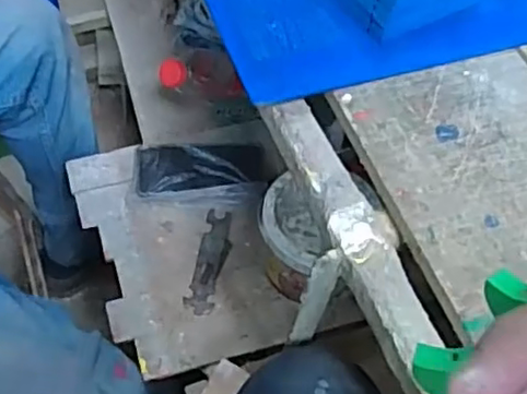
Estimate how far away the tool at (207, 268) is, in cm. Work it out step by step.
Opposite edges: (225, 210), (195, 315)
True size parallel to the image plane ≈ 13.2 cm
Apparent size = √((225 − 195)² + (315 − 210)²) = 109 px
Focal length ≈ 690 px
Depth = focal length × true size ÷ apparent size = 690 × 13.2 ÷ 109 = 83.6 cm
